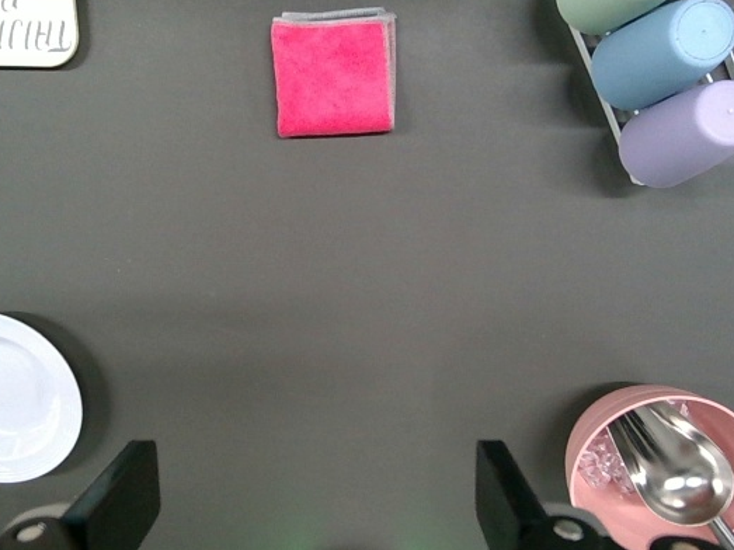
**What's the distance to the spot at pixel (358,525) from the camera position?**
690 millimeters

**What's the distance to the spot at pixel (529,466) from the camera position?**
671 millimeters

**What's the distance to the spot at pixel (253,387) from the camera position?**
646 millimeters

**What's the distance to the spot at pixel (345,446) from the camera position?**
664 millimeters

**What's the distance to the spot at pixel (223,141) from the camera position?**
577 millimeters

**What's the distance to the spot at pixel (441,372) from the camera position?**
641 millimeters

